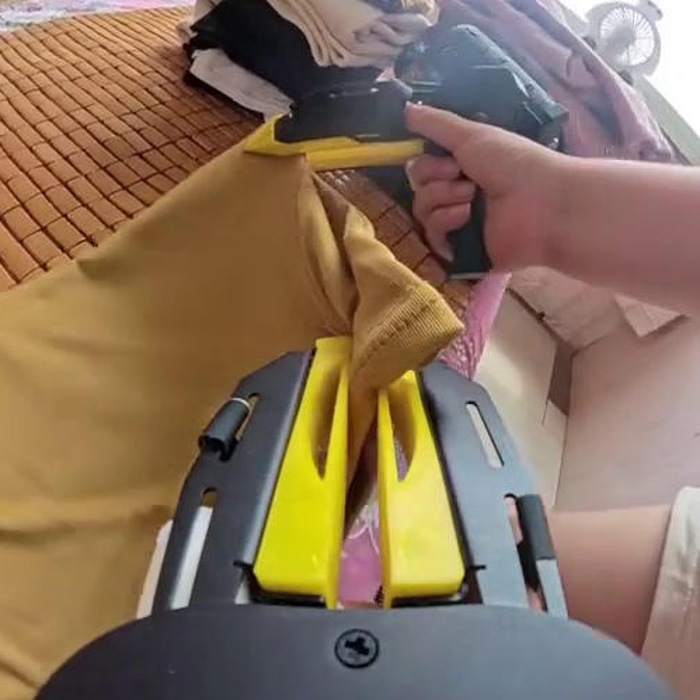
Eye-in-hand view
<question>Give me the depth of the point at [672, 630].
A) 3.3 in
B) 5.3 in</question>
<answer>B)</answer>
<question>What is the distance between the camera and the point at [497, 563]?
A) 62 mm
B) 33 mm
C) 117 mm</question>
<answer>A)</answer>
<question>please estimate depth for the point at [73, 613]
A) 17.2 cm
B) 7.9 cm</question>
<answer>A)</answer>
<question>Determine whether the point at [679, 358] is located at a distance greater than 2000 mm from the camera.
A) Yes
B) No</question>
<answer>B)</answer>
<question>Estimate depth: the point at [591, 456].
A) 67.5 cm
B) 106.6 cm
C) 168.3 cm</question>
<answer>B)</answer>
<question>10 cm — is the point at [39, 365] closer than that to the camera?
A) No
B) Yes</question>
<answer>A)</answer>
